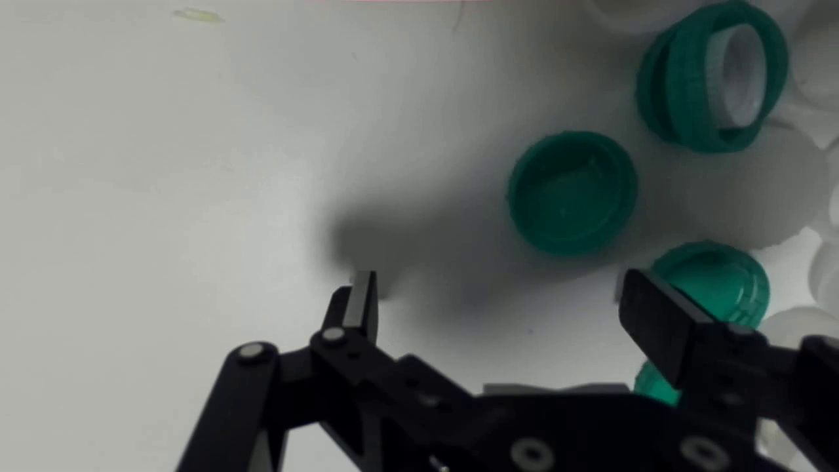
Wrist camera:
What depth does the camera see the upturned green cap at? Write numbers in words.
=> six inches
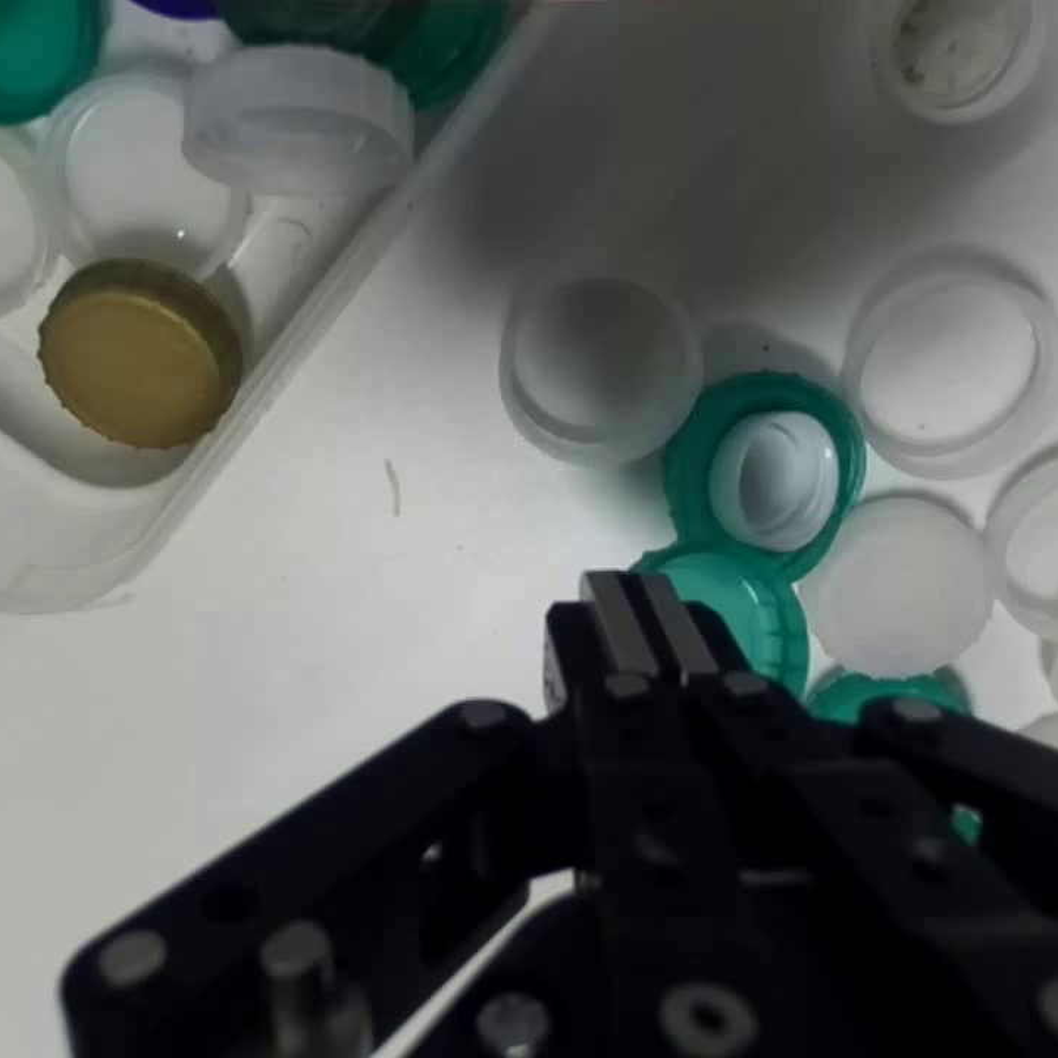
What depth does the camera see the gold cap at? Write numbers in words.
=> eight inches
